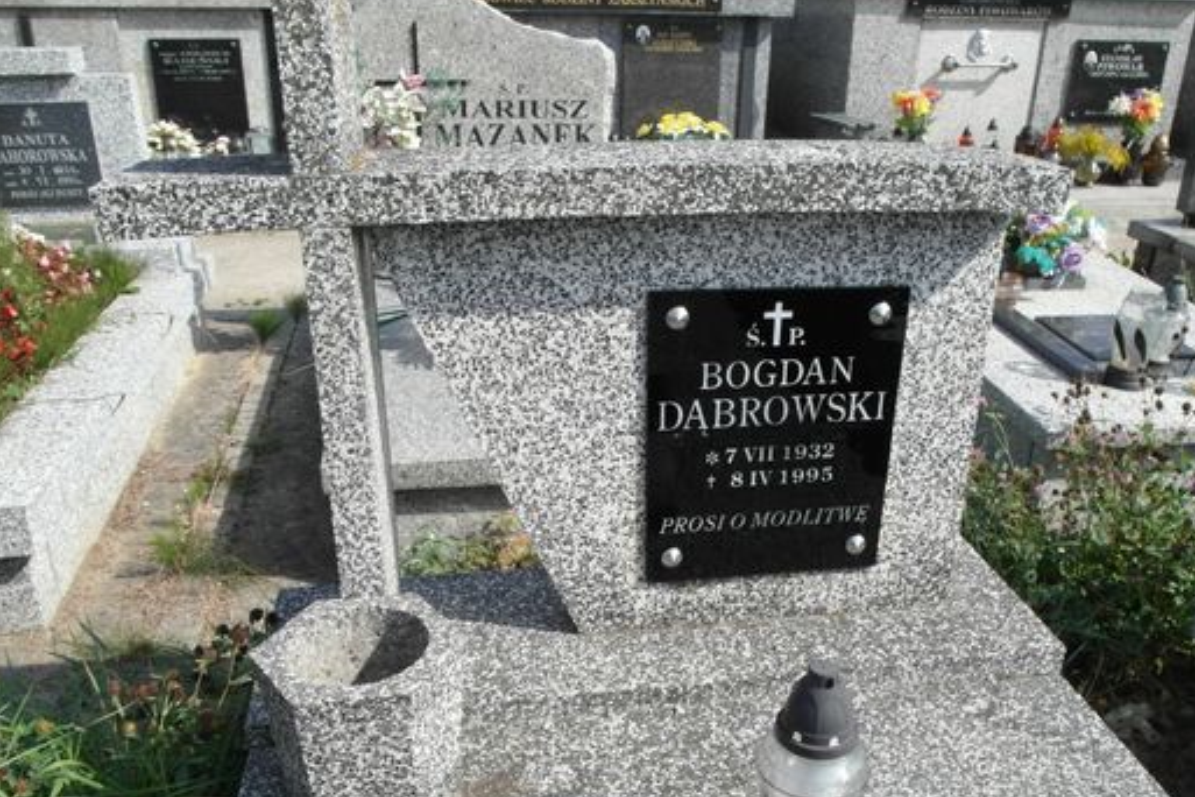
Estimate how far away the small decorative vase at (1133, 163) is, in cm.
685.3
